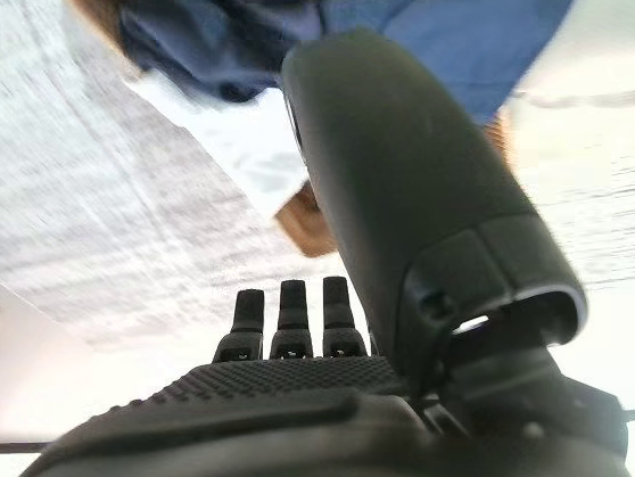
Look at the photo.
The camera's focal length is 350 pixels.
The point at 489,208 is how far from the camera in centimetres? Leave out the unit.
6.1
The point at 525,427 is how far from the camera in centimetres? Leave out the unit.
5.0
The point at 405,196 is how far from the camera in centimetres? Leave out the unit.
6.5
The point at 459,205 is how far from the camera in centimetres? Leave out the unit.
6.1
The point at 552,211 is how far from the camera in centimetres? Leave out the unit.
66.1
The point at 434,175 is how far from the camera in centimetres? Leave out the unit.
6.5
